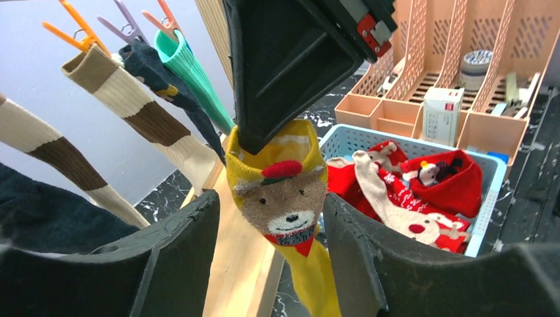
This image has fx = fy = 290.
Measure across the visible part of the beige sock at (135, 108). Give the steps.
Real size ≈ 20.3 cm
Opposite edges: (77, 56), (208, 175)
Size in pixels = √((208 − 77)² + (175 − 56)²) = 177 px
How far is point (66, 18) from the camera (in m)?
0.540
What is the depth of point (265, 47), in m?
0.136
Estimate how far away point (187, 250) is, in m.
0.093
